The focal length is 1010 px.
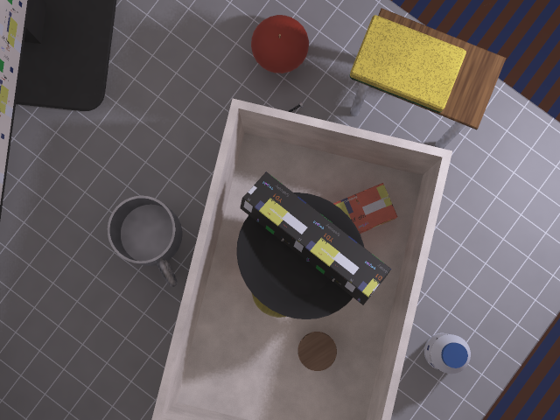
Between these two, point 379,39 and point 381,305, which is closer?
point 379,39

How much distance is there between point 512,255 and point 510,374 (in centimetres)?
15.4

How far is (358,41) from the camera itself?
1.341 meters

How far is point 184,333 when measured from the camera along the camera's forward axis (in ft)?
3.817

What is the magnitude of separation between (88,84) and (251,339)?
0.396m

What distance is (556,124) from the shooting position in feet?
4.360

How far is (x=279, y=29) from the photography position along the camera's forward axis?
1.274 m

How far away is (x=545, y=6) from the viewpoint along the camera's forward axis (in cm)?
223.2

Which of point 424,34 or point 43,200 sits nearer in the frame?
point 424,34

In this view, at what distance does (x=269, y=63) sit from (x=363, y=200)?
212 mm

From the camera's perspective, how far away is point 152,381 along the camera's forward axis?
4.269 feet

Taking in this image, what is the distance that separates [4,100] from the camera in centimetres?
116.5

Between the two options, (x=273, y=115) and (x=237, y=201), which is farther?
(x=237, y=201)

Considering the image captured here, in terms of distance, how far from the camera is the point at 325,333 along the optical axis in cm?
129.8

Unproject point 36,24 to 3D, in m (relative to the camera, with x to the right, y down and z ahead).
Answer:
(-0.314, -0.239, 1.299)

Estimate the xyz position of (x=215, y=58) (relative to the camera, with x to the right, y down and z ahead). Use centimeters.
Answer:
(-8.5, -20.2, 134.0)

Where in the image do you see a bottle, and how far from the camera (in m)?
(447,353), 1.204 m

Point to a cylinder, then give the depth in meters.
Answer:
(317, 351), 1.281 meters

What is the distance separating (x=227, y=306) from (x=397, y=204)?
0.258 meters
